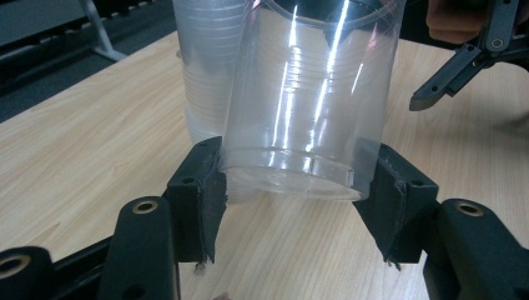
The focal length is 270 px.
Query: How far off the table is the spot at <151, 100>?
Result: About 0.0 cm.
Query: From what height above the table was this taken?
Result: About 22.8 cm.
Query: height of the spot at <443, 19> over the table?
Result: About 14.6 cm.
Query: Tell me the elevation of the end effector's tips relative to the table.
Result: About 14.0 cm.
